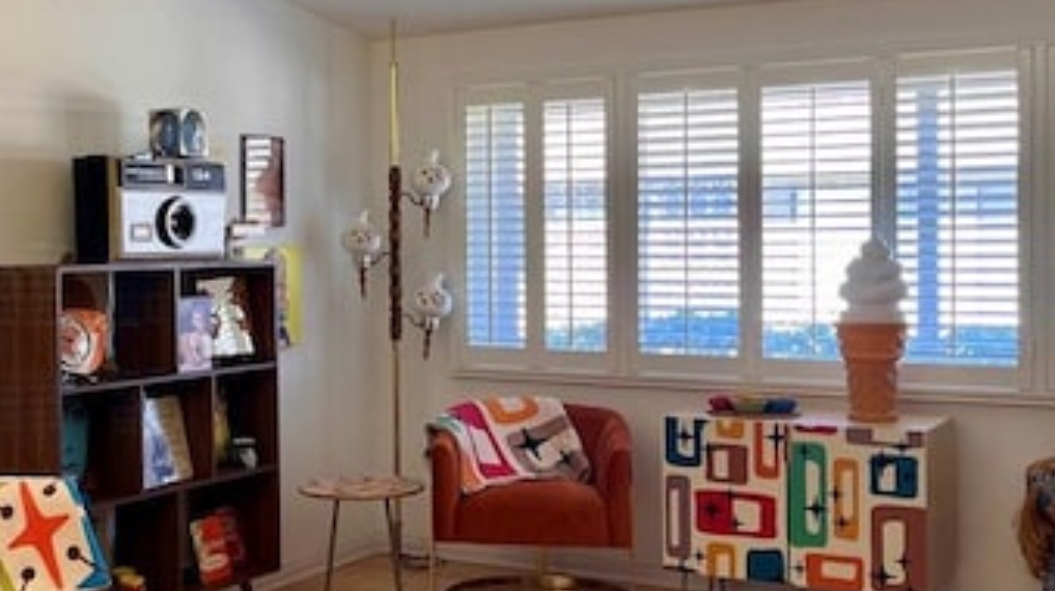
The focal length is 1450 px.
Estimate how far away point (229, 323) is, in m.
5.273
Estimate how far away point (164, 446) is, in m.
4.965
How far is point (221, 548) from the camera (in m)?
5.148
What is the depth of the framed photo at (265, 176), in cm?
564.5
